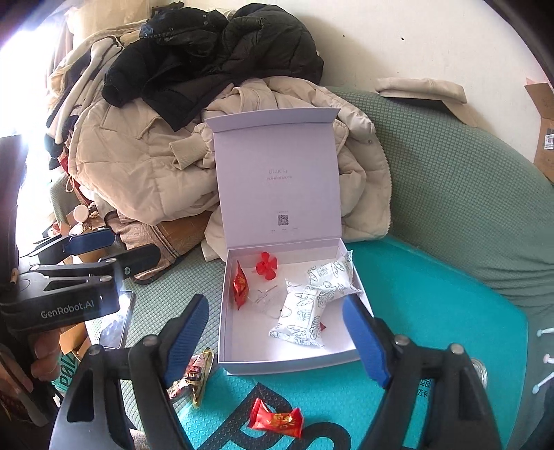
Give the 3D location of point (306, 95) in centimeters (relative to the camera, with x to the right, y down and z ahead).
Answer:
(7.3, -33.4, 40.8)

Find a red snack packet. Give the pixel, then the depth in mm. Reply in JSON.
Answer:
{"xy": [240, 287], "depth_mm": 339}

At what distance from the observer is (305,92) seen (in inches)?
16.00

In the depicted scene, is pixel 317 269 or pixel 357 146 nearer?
pixel 317 269

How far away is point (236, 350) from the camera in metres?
0.300

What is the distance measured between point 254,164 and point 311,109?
0.139 m

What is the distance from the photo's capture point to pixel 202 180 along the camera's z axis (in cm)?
36.7

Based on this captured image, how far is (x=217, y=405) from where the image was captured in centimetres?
23.1

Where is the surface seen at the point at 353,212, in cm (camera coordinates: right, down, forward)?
(16.8, -5.8, 43.2)

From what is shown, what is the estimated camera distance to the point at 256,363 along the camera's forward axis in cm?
23.6

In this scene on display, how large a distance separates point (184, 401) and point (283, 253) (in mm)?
323

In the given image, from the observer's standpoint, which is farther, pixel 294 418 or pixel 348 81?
pixel 348 81

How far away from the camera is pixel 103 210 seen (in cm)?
45.1

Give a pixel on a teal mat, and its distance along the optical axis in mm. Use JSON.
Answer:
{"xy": [433, 312], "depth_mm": 310}

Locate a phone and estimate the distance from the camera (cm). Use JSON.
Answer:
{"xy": [116, 322], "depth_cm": 32.3}

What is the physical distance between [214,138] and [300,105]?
0.685 ft

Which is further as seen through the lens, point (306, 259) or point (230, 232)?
point (306, 259)

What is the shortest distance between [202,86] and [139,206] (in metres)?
0.313

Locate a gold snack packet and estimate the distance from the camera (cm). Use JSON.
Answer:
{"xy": [192, 376], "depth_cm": 23.3}

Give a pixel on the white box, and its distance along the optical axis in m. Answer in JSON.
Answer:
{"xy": [256, 343], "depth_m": 0.308}

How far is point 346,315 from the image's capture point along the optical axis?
106mm

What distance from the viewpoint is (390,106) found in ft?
1.099

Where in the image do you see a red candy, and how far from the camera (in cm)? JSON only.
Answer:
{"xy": [277, 421], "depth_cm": 19.5}
